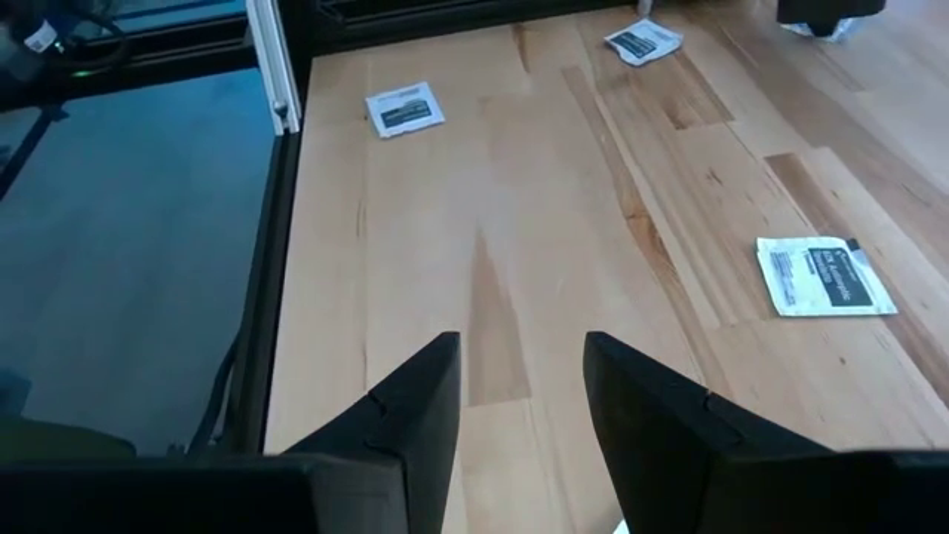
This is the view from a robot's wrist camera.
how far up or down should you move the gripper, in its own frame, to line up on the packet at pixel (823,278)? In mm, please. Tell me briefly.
It's 39 millimeters down in the gripper's frame.

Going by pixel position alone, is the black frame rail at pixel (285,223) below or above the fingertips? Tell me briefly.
The black frame rail at pixel (285,223) appears above the fingertips in the 2D image.

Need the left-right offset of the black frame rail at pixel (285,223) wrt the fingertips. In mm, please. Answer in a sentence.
Lining my fingers up with the black frame rail at pixel (285,223) takes a sideways move of 141 millimeters to the left.

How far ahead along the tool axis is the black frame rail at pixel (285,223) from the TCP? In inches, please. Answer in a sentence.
The axial distance from the jaws to the black frame rail at pixel (285,223) is 8.2 inches.

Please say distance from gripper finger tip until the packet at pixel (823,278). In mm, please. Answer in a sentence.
Right now, the packet at pixel (823,278) is 225 millimeters from the gripper tips.

